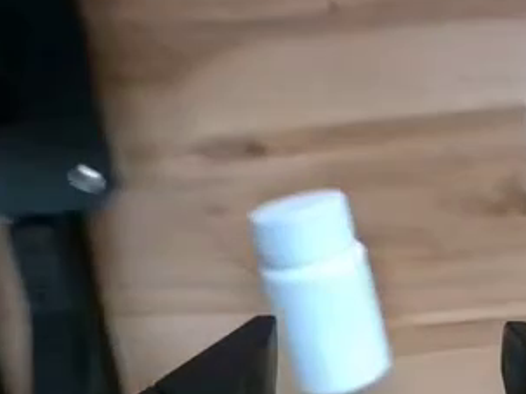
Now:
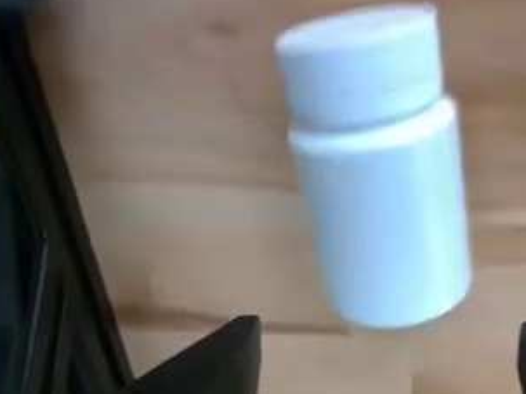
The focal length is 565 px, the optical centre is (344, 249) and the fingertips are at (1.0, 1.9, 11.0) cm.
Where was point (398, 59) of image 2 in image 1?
[324, 223]
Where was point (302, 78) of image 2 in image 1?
[269, 238]
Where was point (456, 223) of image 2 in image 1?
[374, 321]
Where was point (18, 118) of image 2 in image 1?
[81, 275]
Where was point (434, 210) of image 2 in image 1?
[355, 312]
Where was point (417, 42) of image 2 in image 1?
[335, 212]
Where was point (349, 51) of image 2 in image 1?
[296, 220]
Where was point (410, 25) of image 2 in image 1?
[330, 202]
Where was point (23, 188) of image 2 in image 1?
[83, 321]
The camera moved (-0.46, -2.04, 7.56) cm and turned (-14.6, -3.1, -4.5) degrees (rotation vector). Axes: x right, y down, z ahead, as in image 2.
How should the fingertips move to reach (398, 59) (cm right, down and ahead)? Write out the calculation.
In image 1: (324, 223)
Lens distortion: small
Without the rotation = (324, 223) rotated by (14.6, 3.1, 4.5) degrees = (363, 74)
Parallax in x = 363 − 398 = -35 px
Pixels from centre = 363 − 344 = 19 px
Depth = (focal length × move right − pixels from centre × move ahead) / parallax = (565 × (-0.46) − 19 × 7.56) / (-35) = (-259.9 − 143.64) / (-35) = -403.54 / (-35) = 11.5 cm
Right of the camera = (x − centre x) × depth / focal length = (398 − 344) × 11.5 / 565 = 1.1 cm
Down from the camera = (y − centre y) × depth / focal length = (59 − 249) × 11.5 / 565 = -3.9 cm
Offset = (right, down, depth) − fingertips = (1.1, -3.9, 11.5) − (1.0, 1.9, 11.0) = (0.1, -5.8, 0.5) cm
Between the fingers? no
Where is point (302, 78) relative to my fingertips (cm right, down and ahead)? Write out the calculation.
In image 1: (269, 238)
Lens distortion: small
Without the rotation = (269, 238) rotated by (14.6, 3.1, 4.5) degrees = (305, 86)
Parallax in y = 86 − 78 = 8 px, too small to triangulate
Depth ≈ 12.0 cm
Right of the camera = (x − centre x) × depth / focal length = (302 − 344) × 12.0 / 565 = -0.9 cm
Down from the camera = (y − centre y) × depth / focal length = (78 − 249) × 12.0 / 565 = -3.6 cm
Offset = (right, down, depth) − fingertips = (-0.9, -3.6, 12.0) − (1.0, 1.9, 11.0) = (-1.9, -5.5, 1.0) cm
Between the fingers? no
